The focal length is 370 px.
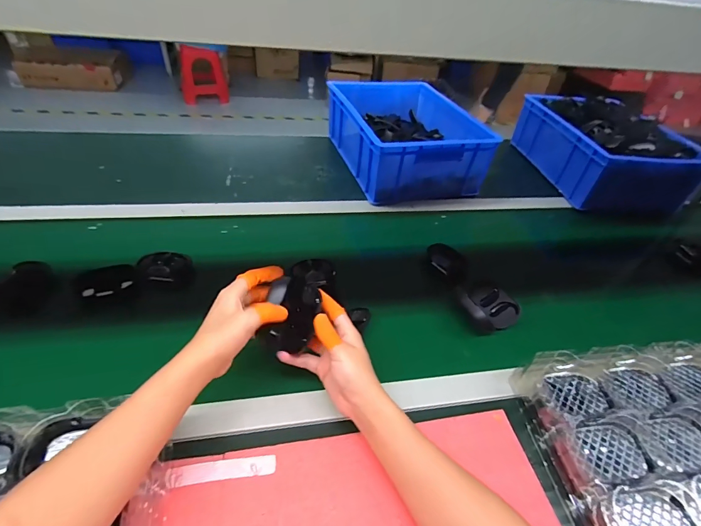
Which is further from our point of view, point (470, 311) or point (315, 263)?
point (315, 263)

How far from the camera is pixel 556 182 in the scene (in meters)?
0.980

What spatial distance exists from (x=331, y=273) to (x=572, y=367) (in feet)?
1.260

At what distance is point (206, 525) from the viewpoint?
0.361 meters

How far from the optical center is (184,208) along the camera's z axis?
2.431ft

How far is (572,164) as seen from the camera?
92.2 centimetres

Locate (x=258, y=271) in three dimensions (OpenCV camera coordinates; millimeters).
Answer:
(-112, 10, 449)

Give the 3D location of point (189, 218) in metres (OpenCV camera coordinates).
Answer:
(-0.323, -0.090, 0.741)

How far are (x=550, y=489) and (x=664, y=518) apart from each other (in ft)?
0.350

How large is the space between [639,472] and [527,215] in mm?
681

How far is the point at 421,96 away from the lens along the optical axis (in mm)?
1075

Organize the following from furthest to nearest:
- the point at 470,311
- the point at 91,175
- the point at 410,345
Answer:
the point at 91,175
the point at 410,345
the point at 470,311

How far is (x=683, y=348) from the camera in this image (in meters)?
0.559

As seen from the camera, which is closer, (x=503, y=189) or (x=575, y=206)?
(x=575, y=206)

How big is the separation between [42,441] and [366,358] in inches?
12.64

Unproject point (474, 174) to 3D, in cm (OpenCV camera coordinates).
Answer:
(28.5, -20.4, 84.3)

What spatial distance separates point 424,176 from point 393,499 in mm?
618

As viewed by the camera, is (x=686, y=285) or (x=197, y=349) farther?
(x=686, y=285)

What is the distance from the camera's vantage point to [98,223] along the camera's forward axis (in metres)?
0.688

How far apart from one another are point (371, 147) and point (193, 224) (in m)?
0.391

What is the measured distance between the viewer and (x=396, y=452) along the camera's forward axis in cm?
38.2

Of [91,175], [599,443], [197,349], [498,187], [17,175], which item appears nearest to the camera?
[197,349]

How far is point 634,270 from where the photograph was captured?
101.7cm
